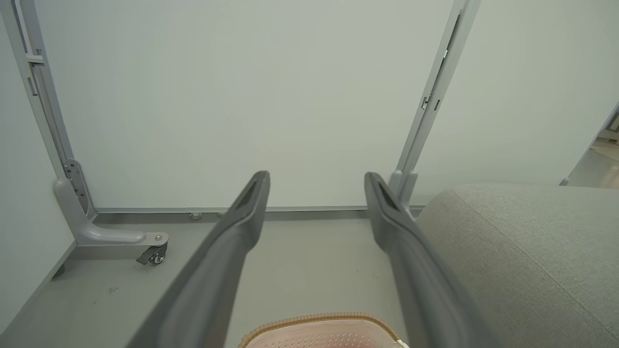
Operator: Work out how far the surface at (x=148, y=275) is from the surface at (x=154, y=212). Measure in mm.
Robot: 192
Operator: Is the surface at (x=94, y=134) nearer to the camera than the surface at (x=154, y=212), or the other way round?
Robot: surface at (x=94, y=134)
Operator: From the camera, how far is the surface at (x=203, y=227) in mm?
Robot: 767
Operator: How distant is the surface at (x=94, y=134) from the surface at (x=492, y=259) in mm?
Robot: 922
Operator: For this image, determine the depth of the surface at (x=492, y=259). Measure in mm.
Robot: 437
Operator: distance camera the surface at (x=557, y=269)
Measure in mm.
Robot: 369
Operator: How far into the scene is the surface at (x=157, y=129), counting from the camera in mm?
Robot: 594
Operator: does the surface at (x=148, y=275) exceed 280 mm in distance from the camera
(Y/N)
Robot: Y.
